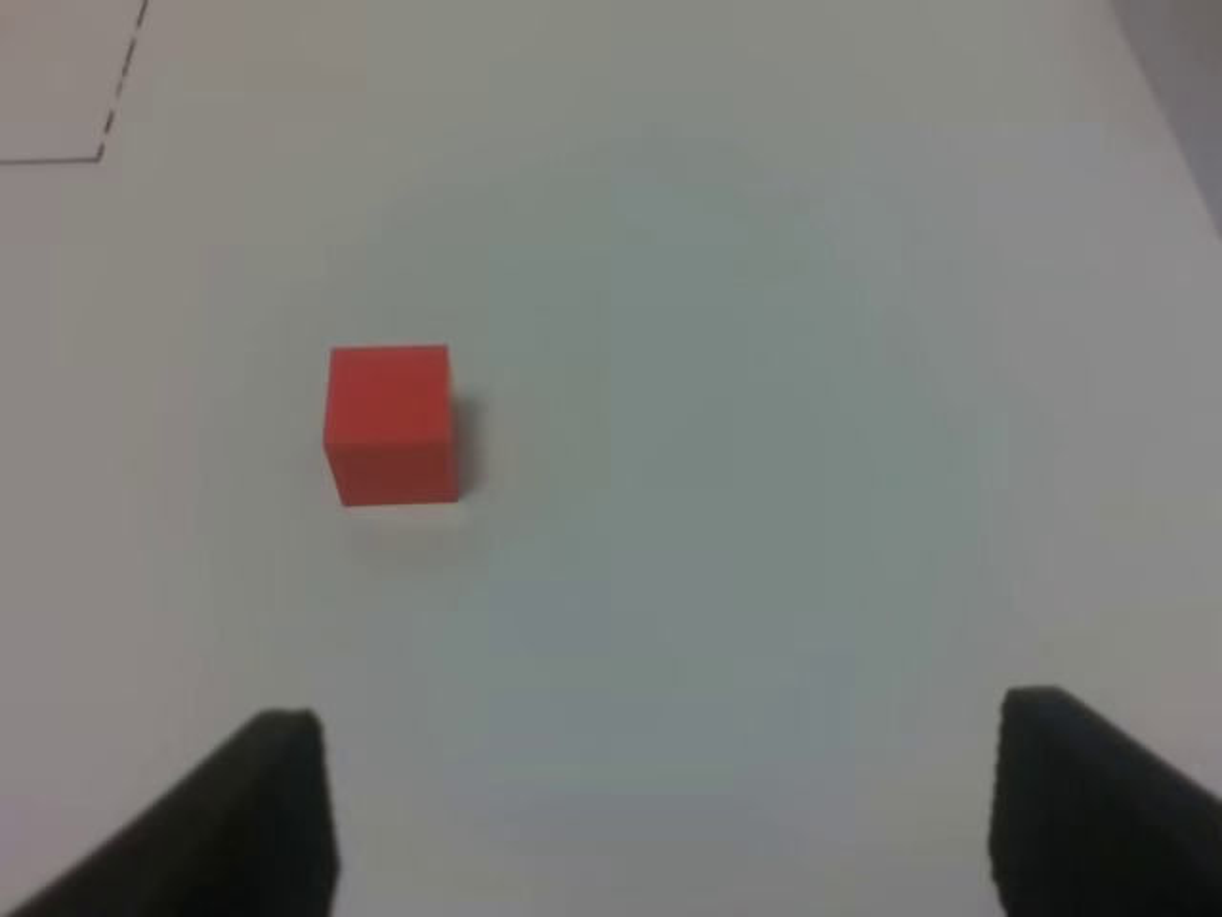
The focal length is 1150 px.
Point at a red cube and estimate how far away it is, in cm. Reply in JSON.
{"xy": [388, 438], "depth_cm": 37.8}
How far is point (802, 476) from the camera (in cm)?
41.4
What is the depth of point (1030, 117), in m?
0.53
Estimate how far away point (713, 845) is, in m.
0.34
